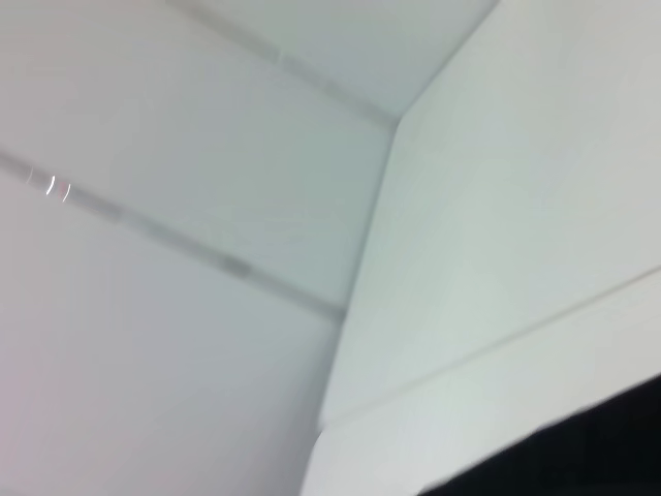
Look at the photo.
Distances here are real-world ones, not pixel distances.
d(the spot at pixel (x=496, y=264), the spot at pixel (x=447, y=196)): 20.8cm
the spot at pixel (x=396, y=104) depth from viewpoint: 116.2cm
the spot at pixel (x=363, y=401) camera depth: 78.2cm
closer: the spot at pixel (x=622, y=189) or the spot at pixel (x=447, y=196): the spot at pixel (x=622, y=189)
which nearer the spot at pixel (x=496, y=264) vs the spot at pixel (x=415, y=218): the spot at pixel (x=496, y=264)
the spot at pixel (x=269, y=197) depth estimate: 101.7cm
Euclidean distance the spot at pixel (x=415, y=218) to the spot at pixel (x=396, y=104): 35.7cm
